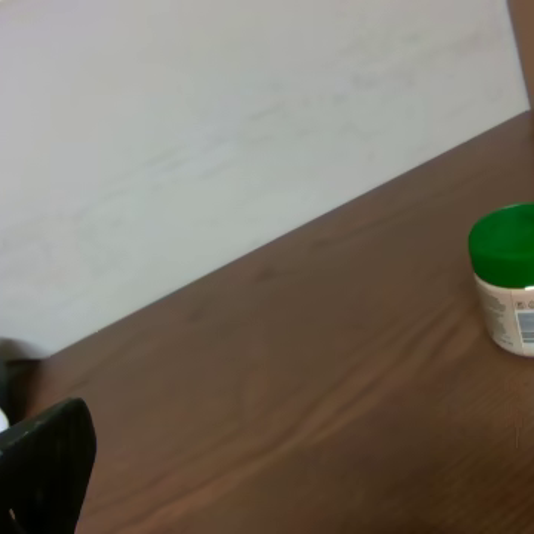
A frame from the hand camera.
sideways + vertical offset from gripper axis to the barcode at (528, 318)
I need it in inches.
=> Right by 4.8 inches, then down by 3.3 inches
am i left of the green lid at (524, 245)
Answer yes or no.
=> Yes
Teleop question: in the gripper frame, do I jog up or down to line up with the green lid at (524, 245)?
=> Down
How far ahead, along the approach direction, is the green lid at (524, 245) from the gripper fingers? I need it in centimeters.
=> 19.6 centimeters
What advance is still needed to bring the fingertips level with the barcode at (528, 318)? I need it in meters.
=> 0.187 meters
